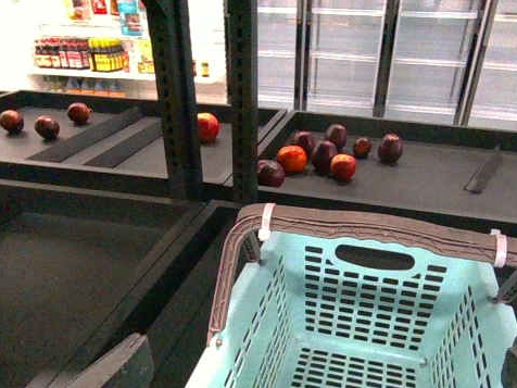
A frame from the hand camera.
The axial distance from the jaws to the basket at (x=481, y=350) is 252 mm.
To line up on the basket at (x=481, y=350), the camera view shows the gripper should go down.
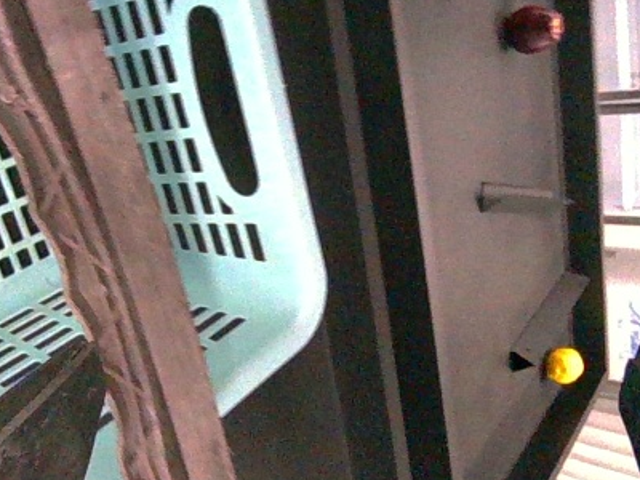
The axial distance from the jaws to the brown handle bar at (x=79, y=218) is 46 mm.
